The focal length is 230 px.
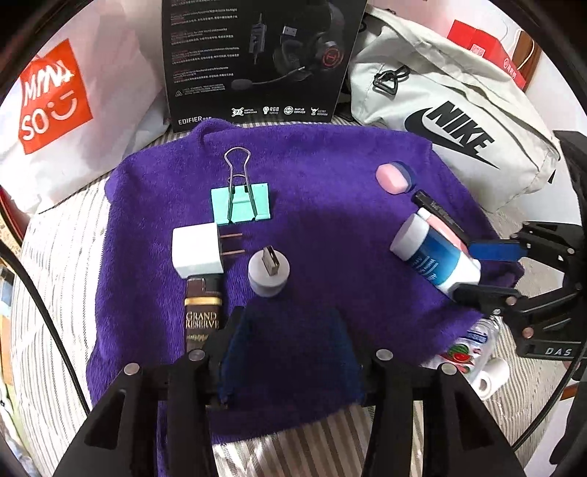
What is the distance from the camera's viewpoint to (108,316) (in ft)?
0.287

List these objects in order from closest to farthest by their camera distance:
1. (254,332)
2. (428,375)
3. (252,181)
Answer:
(428,375), (254,332), (252,181)

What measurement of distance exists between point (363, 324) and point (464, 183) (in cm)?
26.9

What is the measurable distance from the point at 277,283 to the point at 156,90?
242 mm

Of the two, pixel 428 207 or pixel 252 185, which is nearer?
pixel 252 185

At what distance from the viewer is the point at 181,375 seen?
6.1 centimetres

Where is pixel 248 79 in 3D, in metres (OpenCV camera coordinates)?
(-0.045, -0.192, 0.189)

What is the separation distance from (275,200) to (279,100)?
0.491ft

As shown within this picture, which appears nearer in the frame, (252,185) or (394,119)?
(252,185)

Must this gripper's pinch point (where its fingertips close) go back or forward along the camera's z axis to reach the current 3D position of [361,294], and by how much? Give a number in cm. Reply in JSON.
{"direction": "forward", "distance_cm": 1.9}

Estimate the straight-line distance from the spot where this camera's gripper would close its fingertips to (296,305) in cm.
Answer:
1.0

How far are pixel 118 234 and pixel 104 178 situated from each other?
0.437 feet

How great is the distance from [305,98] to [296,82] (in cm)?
2.7

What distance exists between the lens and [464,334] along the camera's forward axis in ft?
0.418

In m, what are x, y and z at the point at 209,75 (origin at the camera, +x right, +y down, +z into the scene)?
(-0.085, -0.190, 0.170)

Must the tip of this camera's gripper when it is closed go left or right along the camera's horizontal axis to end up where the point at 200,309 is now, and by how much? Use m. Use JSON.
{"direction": "left", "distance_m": 0.051}

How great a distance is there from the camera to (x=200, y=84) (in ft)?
0.579

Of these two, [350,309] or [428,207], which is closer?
[350,309]

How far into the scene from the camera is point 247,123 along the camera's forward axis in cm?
24.3

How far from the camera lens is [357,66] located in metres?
0.212

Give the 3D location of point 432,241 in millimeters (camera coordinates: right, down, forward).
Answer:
(102, -9, 139)

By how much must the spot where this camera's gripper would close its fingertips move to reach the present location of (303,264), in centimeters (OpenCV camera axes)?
(1.0, -2.8, 2.4)

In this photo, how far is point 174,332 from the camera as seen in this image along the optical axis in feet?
0.391

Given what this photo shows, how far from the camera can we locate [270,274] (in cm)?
12.1

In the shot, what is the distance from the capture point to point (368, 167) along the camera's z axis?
0.714 ft

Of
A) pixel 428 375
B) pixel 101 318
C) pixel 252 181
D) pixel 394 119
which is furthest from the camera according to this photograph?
pixel 394 119

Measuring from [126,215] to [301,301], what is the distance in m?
0.136
